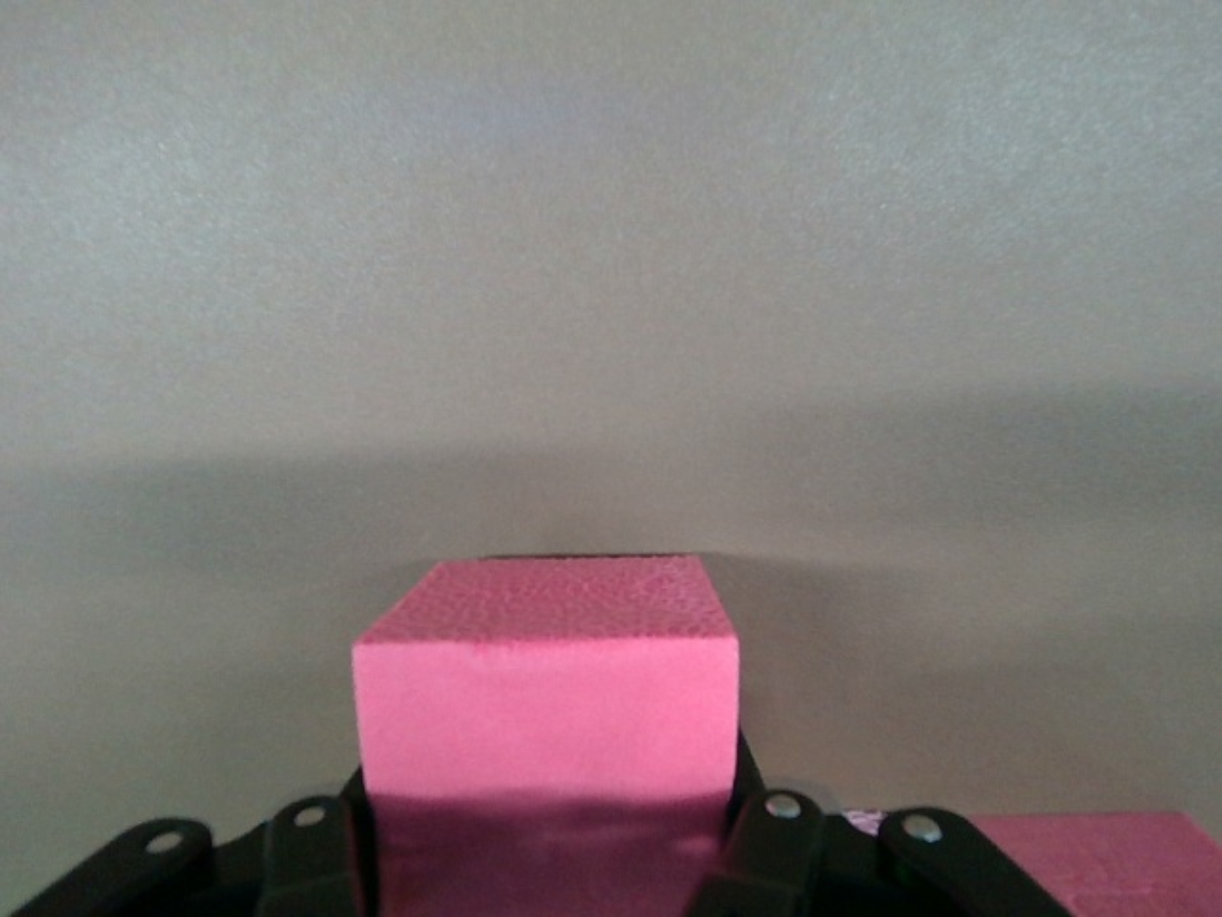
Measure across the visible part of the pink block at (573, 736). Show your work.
Actual size: about 5.8 cm
Opposite edges: (361, 736), (736, 736)
Apparent size = 736 - 361 = 375 px
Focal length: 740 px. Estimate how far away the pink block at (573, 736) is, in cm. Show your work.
Distance = focal length * actual size / apparent size = 740 * 5.8 / 375 = 11.4 cm
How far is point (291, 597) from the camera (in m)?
0.192
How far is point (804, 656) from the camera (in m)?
0.186
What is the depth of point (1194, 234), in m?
0.160
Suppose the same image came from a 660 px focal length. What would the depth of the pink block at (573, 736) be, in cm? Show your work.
Distance = focal length * actual size / apparent size = 660 * 5.8 / 375 = 10.2 cm
